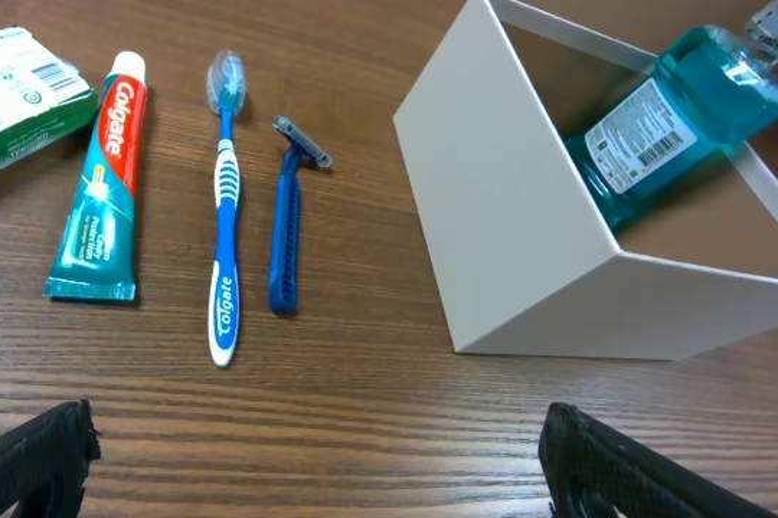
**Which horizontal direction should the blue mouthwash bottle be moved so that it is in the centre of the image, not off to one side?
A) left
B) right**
A

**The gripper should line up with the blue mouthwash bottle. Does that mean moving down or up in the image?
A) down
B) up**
B

